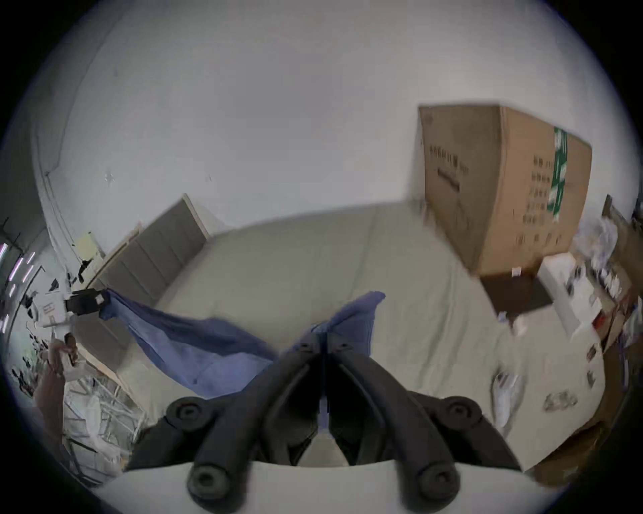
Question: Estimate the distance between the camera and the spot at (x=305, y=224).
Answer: 1.005 m

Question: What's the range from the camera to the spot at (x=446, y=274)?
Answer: 0.521 m

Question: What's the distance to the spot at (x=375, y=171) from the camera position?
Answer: 0.897 m

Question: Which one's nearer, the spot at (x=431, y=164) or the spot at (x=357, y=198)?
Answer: the spot at (x=431, y=164)

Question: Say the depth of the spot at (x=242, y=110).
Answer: 0.751 m

